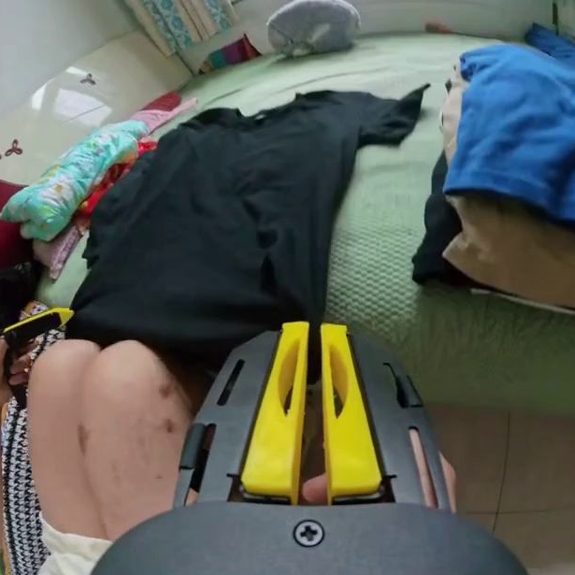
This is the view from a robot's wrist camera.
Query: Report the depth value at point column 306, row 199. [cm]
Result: It's 36.6 cm away.
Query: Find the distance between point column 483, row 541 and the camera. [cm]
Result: Estimated at 2.7 cm.
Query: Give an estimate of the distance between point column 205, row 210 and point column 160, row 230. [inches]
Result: Around 3.5 in, point to point.
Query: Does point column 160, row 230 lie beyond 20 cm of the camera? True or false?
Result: True
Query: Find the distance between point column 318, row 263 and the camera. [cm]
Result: I'd estimate 29.8 cm.
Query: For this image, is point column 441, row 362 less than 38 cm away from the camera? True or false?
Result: True
